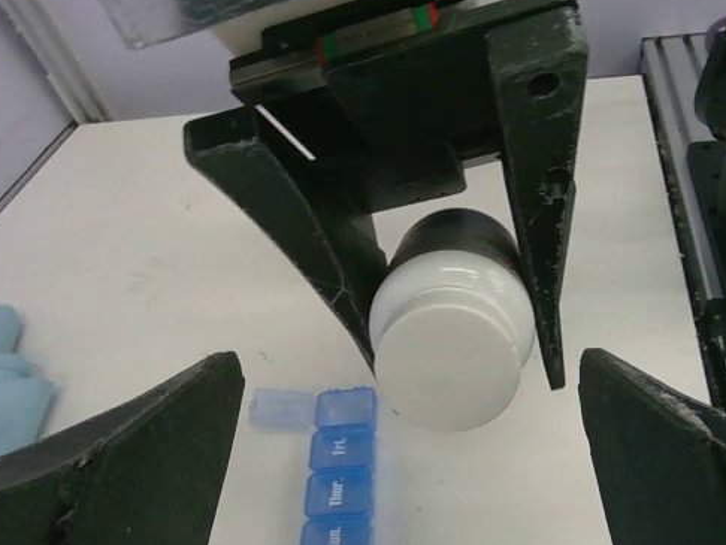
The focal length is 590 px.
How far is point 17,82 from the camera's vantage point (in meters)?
0.77

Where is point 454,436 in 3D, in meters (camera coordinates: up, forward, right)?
(-0.104, 0.363, 0.058)

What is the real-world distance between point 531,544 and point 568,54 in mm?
273

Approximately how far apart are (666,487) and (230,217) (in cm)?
53.0

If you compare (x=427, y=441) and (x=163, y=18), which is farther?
(x=427, y=441)

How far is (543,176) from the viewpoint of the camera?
153 mm

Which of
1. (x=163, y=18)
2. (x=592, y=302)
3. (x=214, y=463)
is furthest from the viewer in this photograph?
(x=592, y=302)

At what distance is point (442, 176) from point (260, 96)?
7.4cm

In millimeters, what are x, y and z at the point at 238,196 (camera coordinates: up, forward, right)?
(20, 159, -33)

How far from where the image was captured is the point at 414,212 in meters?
0.50

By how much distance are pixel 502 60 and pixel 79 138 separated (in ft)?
2.54

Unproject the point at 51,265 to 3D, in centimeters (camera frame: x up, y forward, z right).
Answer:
(0.7, 59.8, -30.4)

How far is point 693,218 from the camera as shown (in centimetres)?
43.3

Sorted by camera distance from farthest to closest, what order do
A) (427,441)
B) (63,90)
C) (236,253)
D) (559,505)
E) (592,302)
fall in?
(63,90) → (236,253) → (592,302) → (427,441) → (559,505)

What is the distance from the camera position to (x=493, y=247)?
0.580ft

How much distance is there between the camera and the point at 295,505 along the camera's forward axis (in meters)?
0.36

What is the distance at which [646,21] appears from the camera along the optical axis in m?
0.62

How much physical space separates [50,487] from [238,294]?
43.4 cm

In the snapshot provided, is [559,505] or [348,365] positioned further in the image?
[348,365]

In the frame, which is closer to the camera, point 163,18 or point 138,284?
point 163,18

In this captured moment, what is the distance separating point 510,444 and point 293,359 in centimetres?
17.3

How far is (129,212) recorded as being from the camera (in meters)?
0.63

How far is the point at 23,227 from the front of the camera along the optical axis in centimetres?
66.1
